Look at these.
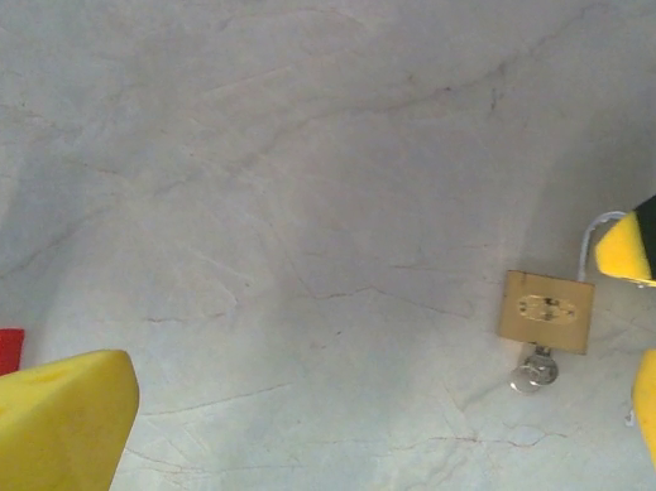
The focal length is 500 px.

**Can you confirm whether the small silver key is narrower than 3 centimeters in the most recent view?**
Yep.

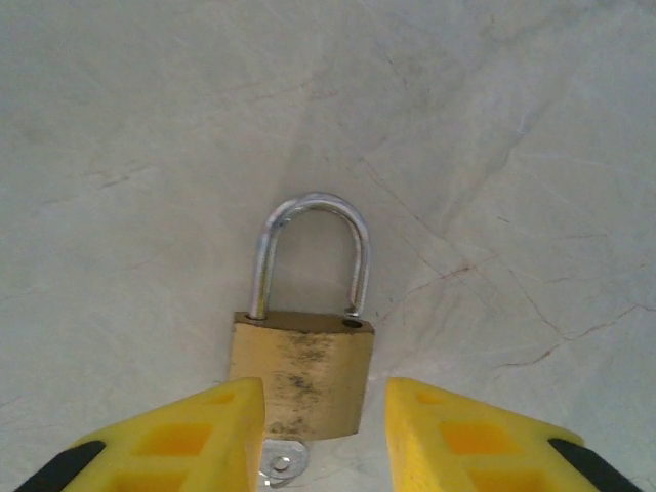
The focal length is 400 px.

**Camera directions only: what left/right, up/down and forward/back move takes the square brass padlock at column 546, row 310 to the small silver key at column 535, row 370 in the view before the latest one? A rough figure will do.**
0 centimeters to the left; 4 centimeters down; 1 centimeter forward.

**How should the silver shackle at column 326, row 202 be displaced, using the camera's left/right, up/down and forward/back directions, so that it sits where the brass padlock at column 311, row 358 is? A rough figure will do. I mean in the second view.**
1 centimeter to the left; 5 centimeters down; 1 centimeter back.

